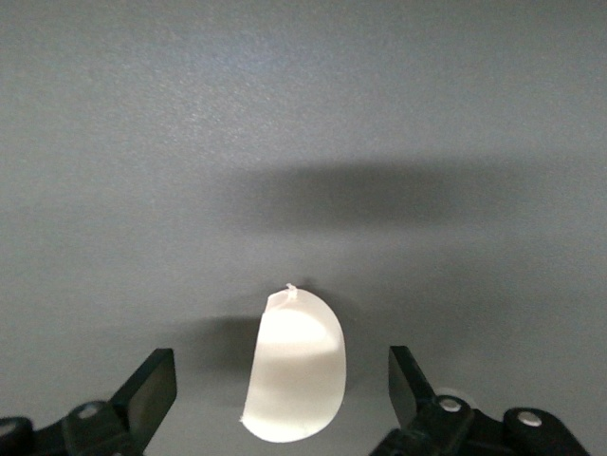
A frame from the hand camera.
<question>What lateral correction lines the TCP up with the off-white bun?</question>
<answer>0.6 centimeters right</answer>
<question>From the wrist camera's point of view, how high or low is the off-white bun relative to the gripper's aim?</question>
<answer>0.6 centimeters up</answer>
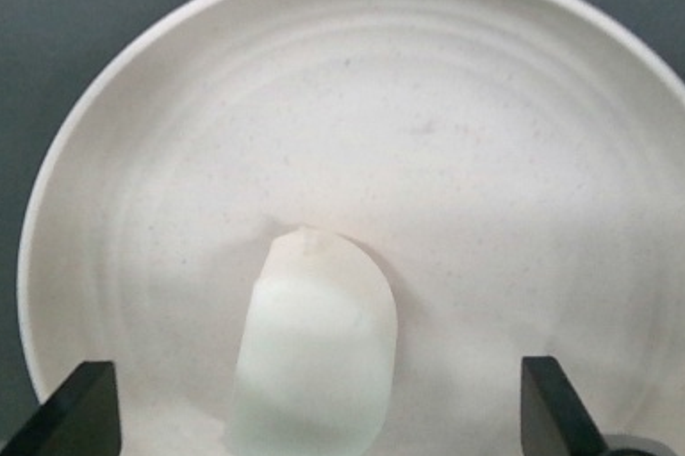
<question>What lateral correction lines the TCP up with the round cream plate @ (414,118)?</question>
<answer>2.4 centimeters right</answer>
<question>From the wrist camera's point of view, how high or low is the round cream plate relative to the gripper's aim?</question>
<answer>6.6 centimeters up</answer>
